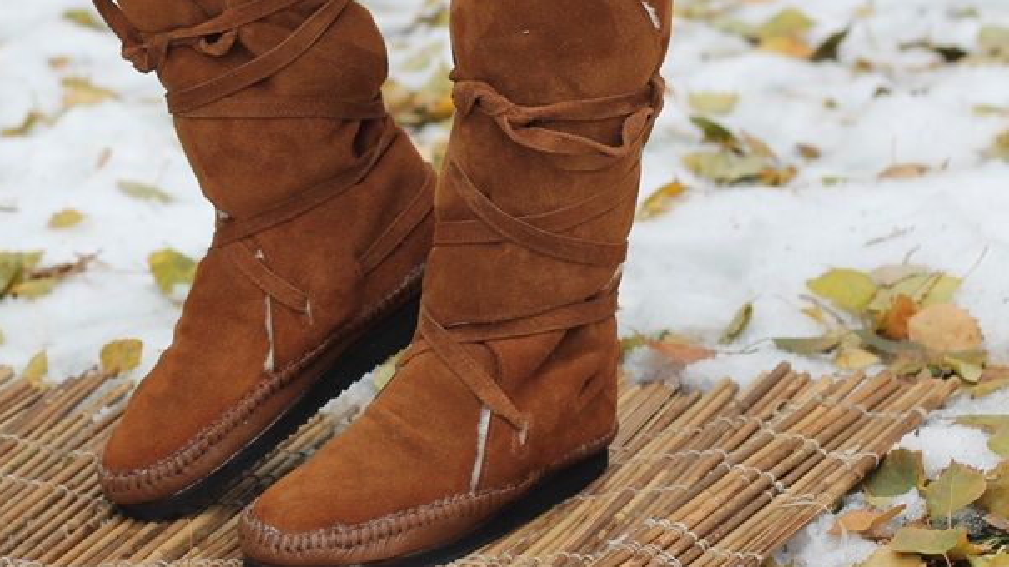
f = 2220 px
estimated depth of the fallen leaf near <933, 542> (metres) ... 1.1
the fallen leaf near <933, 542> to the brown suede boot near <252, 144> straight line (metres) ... 0.4
